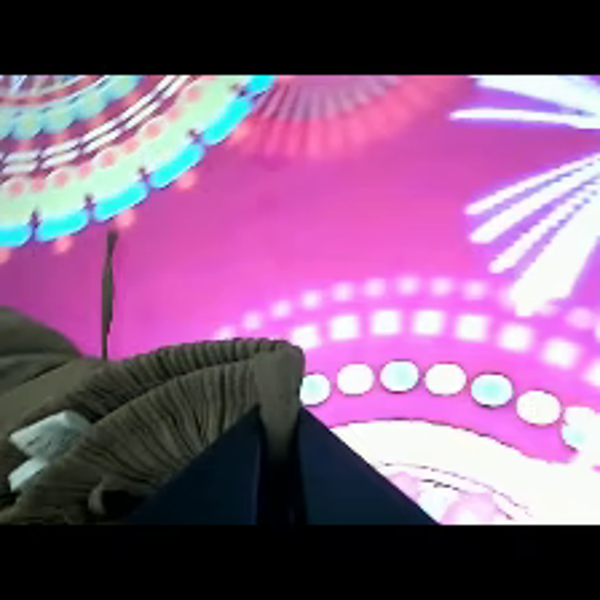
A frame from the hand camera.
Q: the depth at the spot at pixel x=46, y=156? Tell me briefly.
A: 24.3 in or so.
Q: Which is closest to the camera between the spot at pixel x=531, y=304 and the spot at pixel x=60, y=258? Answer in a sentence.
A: The spot at pixel x=531, y=304 is closer to the camera.
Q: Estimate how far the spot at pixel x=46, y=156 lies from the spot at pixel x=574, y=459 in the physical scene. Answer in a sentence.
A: They're about 21.4 in apart.
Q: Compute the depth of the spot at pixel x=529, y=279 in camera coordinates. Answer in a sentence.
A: I'd estimate 18.8 in.
